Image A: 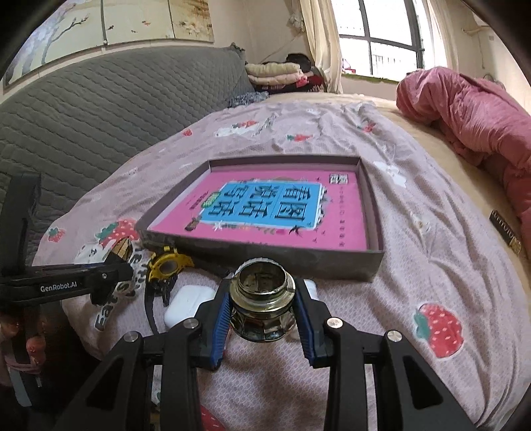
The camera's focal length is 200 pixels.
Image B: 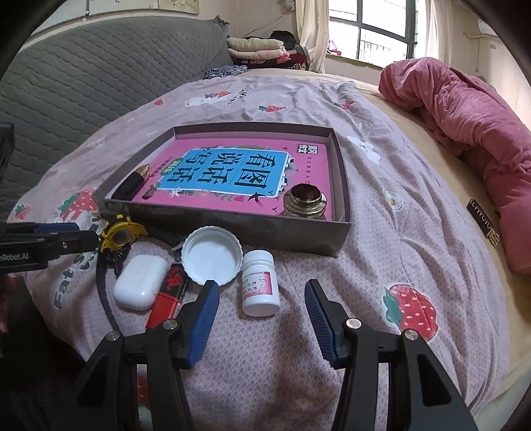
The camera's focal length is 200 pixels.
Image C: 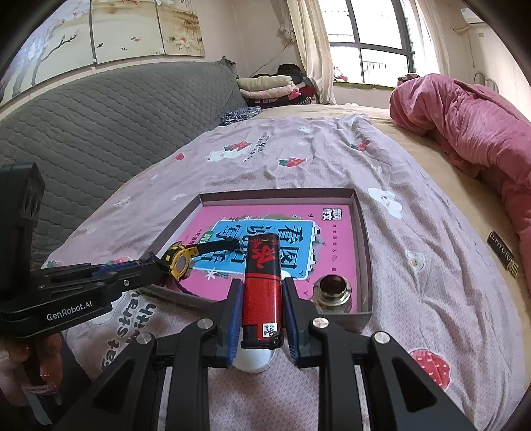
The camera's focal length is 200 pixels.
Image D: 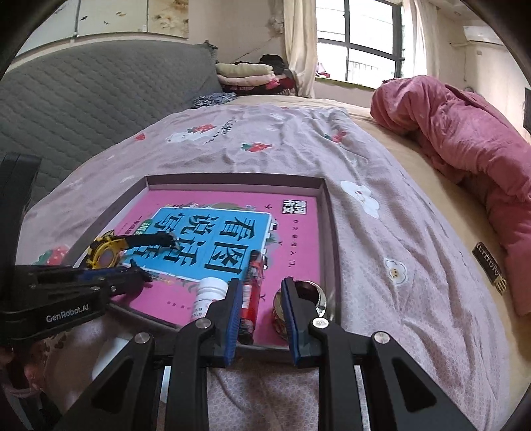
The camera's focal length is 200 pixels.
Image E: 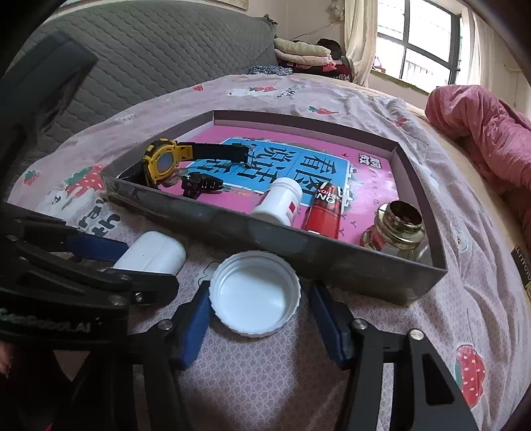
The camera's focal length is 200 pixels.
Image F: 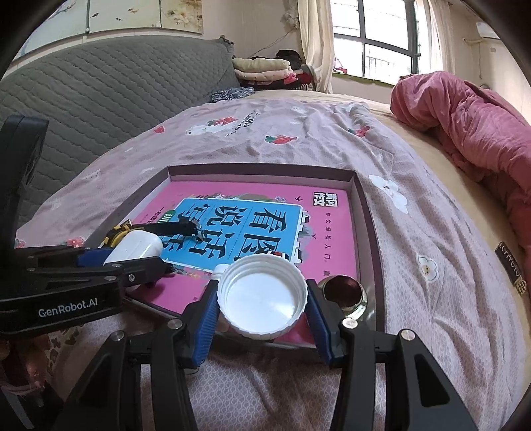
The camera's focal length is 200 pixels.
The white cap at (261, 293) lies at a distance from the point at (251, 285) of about 0.3 inches.
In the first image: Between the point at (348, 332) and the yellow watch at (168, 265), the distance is 8.3 inches.
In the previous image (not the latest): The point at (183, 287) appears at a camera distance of 4.9 inches.
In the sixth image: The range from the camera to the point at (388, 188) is 11.3 inches.
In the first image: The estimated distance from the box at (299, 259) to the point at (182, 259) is 5.3 inches.
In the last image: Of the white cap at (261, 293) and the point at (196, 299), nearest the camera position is the white cap at (261, 293).
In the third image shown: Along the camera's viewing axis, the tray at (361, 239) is 9.3 inches out.
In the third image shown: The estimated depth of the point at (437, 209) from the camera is 10.5 inches.
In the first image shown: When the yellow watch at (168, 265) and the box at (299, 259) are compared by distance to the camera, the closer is the box.
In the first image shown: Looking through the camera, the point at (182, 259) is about 8.8 inches away.
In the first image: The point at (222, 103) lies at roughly 47.1 inches from the camera.
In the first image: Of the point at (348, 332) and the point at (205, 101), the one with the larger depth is the point at (205, 101).
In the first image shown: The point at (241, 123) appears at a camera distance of 27.6 inches.
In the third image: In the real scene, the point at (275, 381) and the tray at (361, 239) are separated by 7.6 inches, point to point.
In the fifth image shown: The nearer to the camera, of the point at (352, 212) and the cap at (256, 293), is the cap at (256, 293).
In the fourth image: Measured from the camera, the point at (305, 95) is 78.8 inches away.
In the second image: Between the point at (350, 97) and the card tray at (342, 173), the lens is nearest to the card tray at (342, 173).
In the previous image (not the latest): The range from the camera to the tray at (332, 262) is 4.2 inches.
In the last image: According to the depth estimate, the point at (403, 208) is 9.7 inches from the camera.
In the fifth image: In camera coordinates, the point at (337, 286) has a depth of 4.8 inches.
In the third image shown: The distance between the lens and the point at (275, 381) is 6.0 inches.
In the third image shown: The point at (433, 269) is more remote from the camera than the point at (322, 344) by 5.0 inches.
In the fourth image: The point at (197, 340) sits 2.6 inches from the camera.
